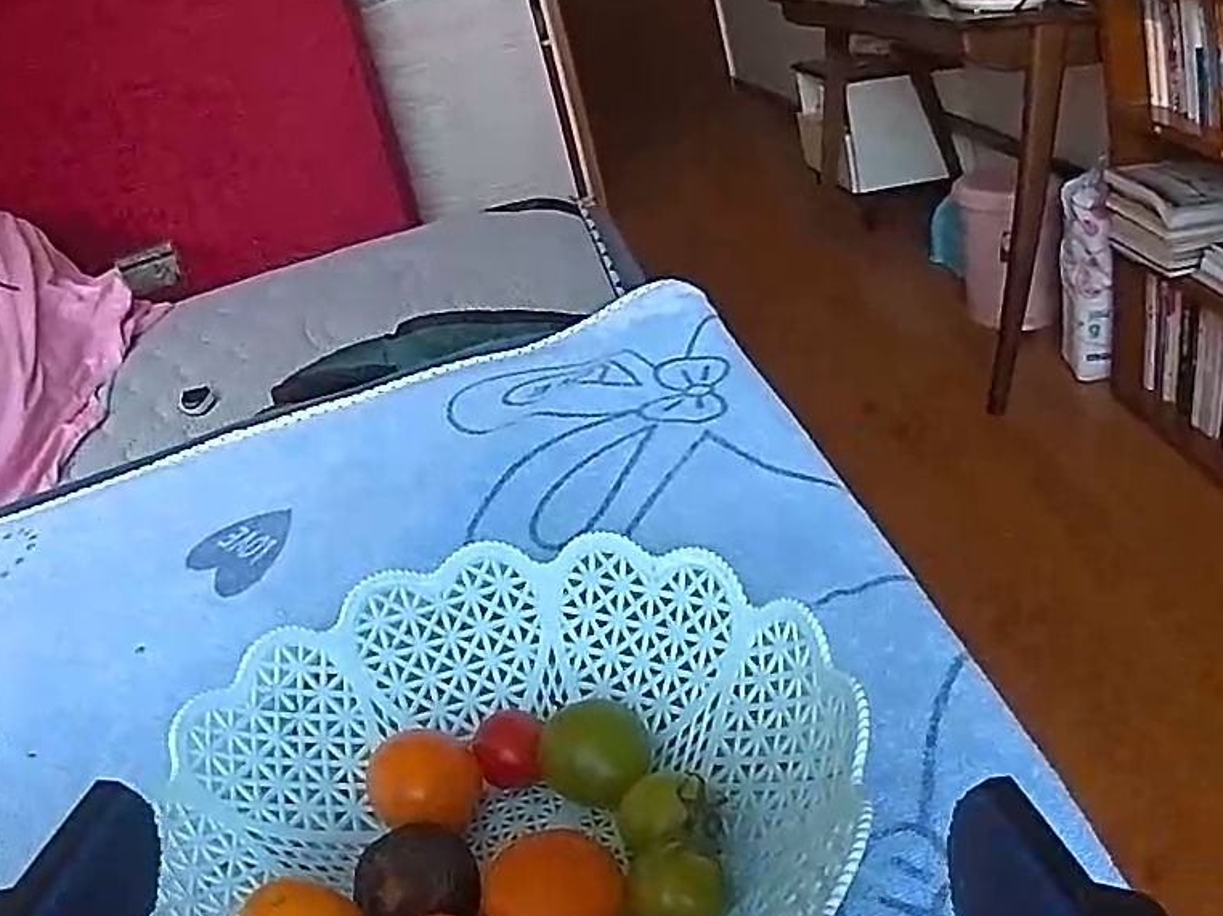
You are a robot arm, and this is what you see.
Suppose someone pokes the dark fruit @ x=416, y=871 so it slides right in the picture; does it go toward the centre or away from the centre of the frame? Toward the centre.
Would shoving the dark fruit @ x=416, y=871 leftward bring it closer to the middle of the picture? No.
